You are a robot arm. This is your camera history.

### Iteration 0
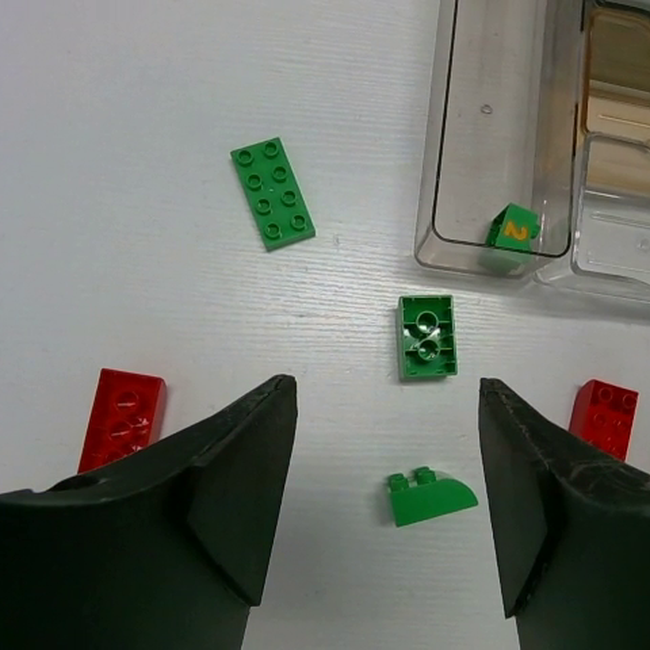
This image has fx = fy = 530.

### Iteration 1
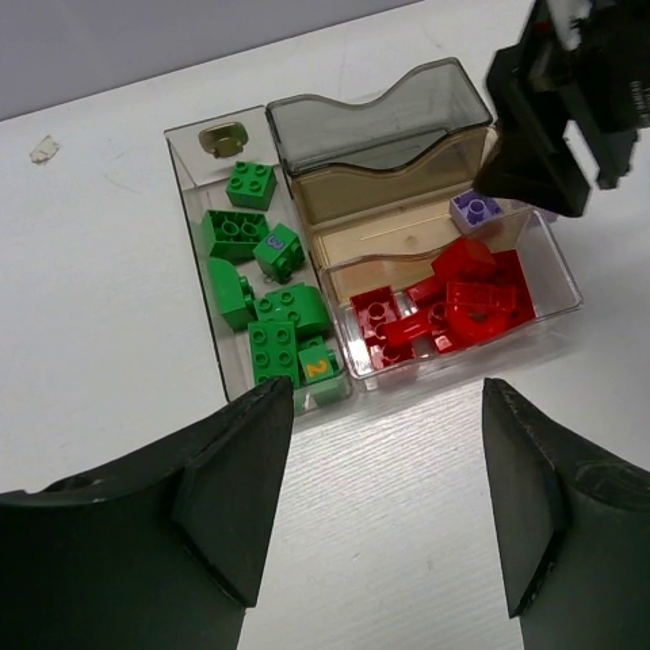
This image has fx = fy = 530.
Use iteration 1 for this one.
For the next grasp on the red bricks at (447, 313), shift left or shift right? right
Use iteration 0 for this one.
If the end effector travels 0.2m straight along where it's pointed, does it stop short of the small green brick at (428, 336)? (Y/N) N
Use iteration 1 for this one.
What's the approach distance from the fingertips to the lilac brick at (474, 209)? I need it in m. ~0.266m
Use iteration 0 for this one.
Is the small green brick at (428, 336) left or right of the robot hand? right
